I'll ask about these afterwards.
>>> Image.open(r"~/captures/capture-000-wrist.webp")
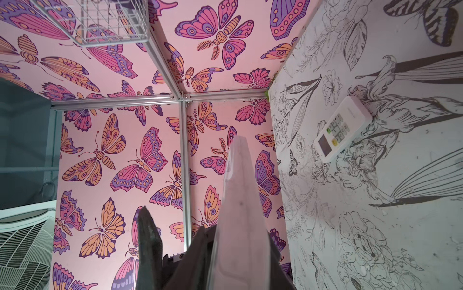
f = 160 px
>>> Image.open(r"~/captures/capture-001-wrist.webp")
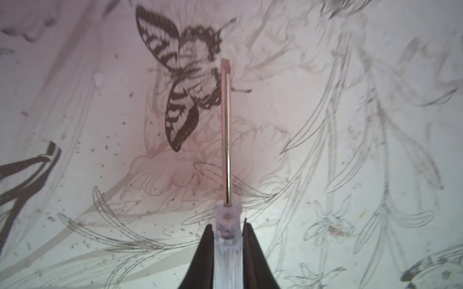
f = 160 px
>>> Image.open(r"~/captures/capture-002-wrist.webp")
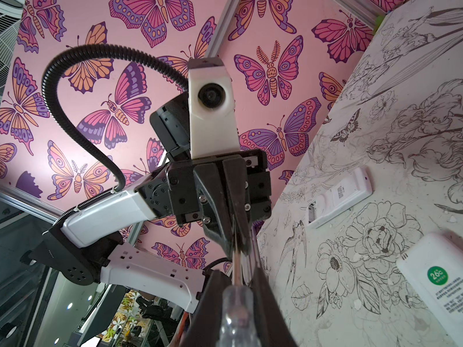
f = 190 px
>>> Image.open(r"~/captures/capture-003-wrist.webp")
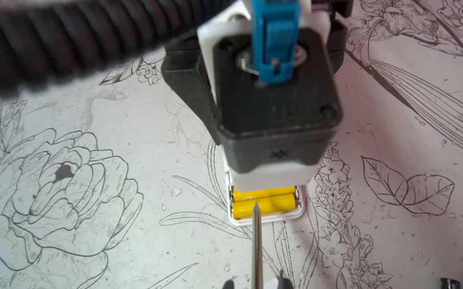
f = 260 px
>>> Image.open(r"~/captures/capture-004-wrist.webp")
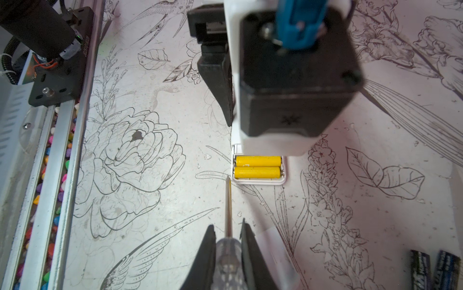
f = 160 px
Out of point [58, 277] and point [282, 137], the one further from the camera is point [58, 277].
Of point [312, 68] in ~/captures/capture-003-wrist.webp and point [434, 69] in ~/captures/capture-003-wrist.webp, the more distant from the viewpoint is point [434, 69] in ~/captures/capture-003-wrist.webp.
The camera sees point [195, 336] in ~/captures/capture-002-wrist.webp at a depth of 5.5 cm.
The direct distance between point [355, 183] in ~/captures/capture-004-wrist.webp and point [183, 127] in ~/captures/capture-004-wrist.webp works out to 18.8 cm.
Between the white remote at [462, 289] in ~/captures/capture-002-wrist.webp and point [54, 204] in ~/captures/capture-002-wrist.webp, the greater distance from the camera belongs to point [54, 204] in ~/captures/capture-002-wrist.webp.
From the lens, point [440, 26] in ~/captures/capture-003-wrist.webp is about 22.8 cm away.
